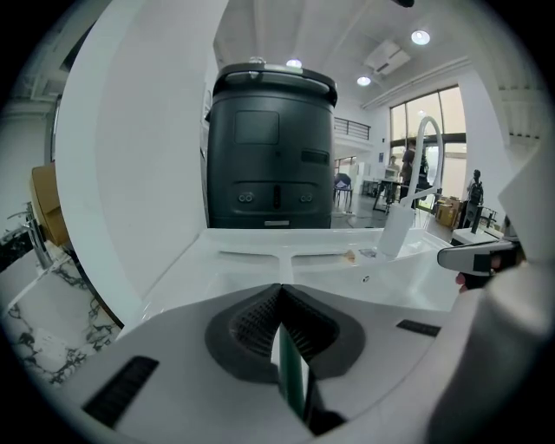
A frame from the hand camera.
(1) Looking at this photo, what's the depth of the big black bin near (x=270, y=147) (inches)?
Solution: roughly 16.5in
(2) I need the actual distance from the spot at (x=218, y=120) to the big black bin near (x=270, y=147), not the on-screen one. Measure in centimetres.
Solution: roughly 22.5cm
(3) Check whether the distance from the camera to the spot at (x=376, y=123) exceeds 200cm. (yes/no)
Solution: yes
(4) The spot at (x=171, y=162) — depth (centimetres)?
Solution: roughly 17.6cm
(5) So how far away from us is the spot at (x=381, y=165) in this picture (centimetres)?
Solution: roughly 453.4cm
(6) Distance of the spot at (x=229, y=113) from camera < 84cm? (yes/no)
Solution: yes
